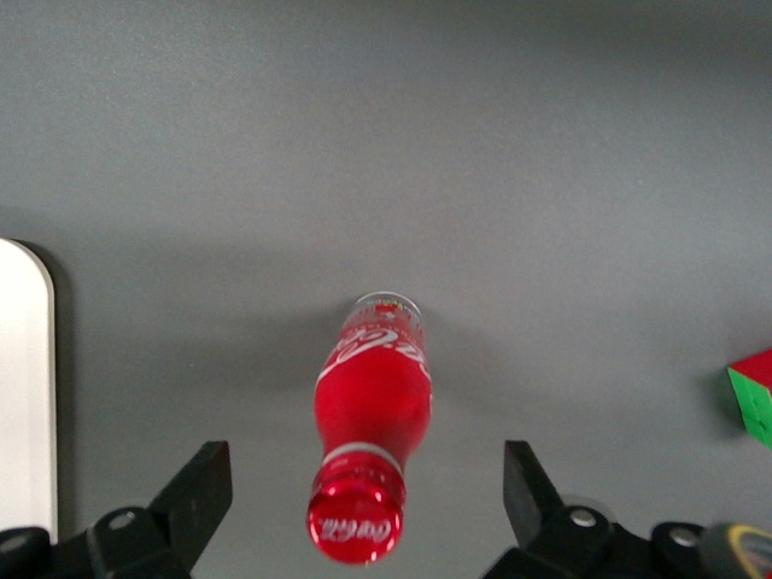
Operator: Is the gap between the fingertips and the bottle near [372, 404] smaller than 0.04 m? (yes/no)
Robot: yes
